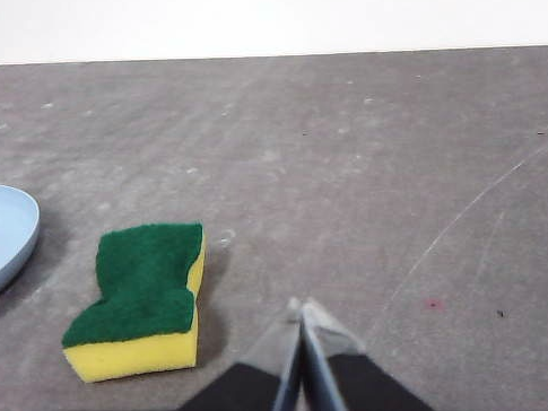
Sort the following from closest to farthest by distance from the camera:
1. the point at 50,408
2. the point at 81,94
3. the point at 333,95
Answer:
the point at 50,408, the point at 333,95, the point at 81,94

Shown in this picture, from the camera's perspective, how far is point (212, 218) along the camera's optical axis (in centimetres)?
40.6

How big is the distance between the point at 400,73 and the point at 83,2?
0.499 metres

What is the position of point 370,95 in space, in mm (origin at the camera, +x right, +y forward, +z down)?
(112, 593, -129)

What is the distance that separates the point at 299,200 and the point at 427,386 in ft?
0.651

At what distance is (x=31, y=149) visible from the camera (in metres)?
0.570

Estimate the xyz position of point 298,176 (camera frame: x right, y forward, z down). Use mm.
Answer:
(22, 448, -25)

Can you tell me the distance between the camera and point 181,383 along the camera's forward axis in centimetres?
27.1

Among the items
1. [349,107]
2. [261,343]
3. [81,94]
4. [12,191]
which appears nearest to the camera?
[261,343]

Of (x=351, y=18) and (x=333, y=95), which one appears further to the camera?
(x=351, y=18)

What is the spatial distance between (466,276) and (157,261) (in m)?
0.190

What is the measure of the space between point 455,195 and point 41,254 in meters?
0.318

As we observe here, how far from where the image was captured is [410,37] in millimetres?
714

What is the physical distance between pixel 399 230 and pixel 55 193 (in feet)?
1.019

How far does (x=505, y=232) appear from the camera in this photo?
343 millimetres

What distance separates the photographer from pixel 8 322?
331 millimetres

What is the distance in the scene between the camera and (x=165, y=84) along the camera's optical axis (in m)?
0.719

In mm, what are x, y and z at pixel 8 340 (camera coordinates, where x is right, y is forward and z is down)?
(-160, 317, 82)

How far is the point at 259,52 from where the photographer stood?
780 mm

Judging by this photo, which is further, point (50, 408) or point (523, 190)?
point (523, 190)

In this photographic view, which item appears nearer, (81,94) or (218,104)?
(218,104)

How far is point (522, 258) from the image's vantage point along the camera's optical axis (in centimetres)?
31.8

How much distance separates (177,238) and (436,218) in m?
0.185
